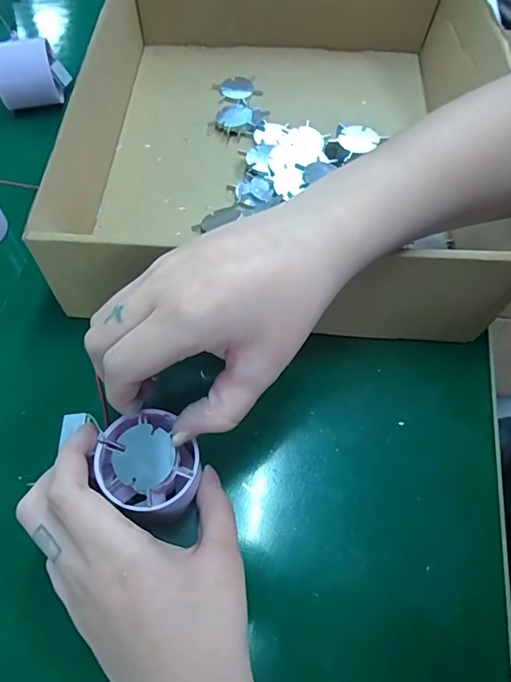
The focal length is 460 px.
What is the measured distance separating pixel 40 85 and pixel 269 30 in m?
0.235

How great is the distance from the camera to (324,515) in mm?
270

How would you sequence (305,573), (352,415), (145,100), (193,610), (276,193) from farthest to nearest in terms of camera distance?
(145,100), (276,193), (352,415), (305,573), (193,610)

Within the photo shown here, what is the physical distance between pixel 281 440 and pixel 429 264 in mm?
134

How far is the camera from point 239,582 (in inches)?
8.32

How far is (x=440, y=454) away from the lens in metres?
0.292

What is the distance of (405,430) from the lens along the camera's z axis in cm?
30.0

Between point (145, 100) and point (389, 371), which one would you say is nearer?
point (389, 371)

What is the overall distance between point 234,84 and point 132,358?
37.4 centimetres

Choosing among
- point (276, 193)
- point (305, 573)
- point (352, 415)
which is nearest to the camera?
point (305, 573)

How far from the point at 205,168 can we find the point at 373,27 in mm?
235

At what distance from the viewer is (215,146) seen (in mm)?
432

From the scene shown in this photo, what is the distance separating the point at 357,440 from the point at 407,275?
10.4 cm

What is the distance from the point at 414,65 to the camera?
0.502 metres

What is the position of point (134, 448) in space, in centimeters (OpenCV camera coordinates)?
(-6.2, 5.6, 22.9)

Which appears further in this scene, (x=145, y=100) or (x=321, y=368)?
(x=145, y=100)

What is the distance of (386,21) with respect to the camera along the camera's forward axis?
48.8 cm

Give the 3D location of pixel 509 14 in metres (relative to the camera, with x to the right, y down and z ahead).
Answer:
(0.430, -0.551, 0.878)

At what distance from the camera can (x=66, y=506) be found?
0.195 meters

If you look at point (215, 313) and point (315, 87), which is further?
point (315, 87)

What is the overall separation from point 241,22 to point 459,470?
1.543ft

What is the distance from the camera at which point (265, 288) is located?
19.9cm

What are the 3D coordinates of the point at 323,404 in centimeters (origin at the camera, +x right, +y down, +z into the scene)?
(4.4, 4.3, 30.5)
